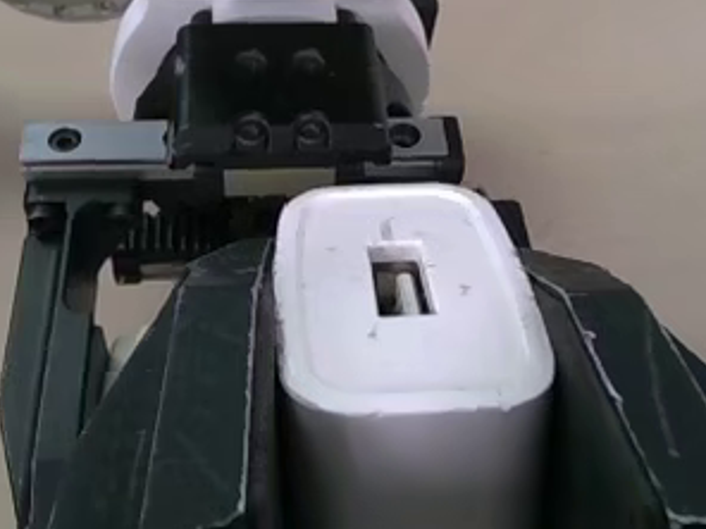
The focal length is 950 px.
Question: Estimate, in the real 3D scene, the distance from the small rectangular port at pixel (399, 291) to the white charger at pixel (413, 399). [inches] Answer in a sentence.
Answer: The Euclidean distance from the small rectangular port at pixel (399, 291) to the white charger at pixel (413, 399) measures 0.6 inches.

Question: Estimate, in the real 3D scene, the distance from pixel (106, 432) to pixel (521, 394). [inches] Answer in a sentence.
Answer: The Euclidean distance from pixel (106, 432) to pixel (521, 394) measures 1.2 inches.

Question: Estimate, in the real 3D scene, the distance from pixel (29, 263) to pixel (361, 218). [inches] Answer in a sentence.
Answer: The Euclidean distance from pixel (29, 263) to pixel (361, 218) measures 3.1 inches.

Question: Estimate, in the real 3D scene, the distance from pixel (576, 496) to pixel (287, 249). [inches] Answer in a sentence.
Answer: The Euclidean distance from pixel (576, 496) to pixel (287, 249) measures 1.3 inches.

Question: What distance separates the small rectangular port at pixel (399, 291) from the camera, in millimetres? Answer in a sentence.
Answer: Looking through the camera, the small rectangular port at pixel (399, 291) is about 84 millimetres away.

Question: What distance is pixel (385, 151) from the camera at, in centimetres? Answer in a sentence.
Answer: Pixel (385, 151) is at a depth of 15.7 centimetres.

